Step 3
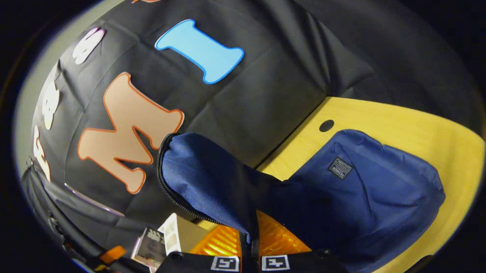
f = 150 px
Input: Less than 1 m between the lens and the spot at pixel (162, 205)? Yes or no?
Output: Yes
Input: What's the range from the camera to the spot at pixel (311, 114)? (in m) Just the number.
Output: 0.470
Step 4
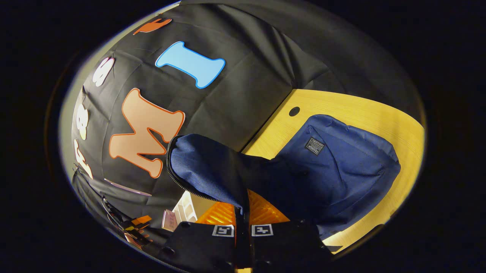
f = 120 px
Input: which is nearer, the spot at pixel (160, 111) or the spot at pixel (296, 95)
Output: spot at pixel (160, 111)
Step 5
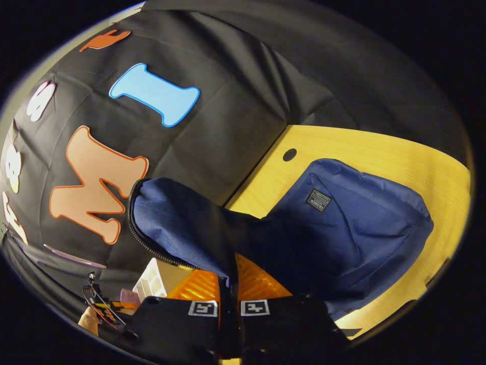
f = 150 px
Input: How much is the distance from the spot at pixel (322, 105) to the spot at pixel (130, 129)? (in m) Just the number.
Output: 0.544
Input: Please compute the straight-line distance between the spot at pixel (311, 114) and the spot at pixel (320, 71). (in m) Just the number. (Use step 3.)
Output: 0.183
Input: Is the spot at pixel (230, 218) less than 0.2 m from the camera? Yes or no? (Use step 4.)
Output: Yes
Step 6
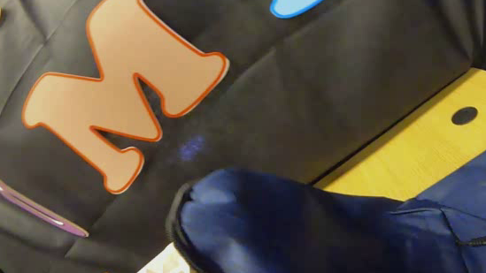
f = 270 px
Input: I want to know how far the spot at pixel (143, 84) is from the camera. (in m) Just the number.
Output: 0.379
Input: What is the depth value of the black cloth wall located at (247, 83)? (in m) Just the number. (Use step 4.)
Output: 0.331
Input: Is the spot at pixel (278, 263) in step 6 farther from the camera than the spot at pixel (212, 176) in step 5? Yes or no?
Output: No
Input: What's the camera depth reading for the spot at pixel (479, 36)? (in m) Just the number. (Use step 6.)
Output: 0.302
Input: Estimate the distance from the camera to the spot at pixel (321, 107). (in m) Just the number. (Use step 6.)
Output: 0.404
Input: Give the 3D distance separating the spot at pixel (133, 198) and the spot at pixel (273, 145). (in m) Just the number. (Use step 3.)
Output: 0.548
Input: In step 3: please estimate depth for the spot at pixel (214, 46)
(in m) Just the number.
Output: 0.304
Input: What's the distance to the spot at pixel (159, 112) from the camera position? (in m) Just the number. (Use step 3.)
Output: 0.332
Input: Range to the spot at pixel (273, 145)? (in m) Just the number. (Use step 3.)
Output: 0.475
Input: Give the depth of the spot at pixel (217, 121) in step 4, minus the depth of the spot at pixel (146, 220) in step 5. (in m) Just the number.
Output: 0.284
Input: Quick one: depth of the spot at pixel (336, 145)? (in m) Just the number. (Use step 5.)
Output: 0.299
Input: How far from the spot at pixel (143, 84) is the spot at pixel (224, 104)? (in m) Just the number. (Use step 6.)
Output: 0.136
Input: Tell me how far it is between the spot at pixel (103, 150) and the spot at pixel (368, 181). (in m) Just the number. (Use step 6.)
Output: 0.461
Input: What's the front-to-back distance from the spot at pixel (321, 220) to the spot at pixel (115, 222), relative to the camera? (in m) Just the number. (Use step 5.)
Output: 0.100
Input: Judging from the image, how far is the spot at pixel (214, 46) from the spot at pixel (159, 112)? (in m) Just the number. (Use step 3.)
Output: 0.240
